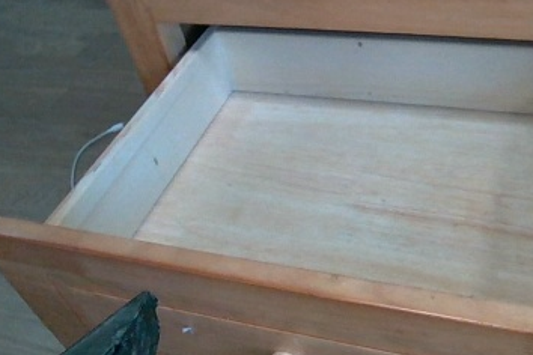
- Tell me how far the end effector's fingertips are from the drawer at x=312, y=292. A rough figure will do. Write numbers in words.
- Nineteen centimetres
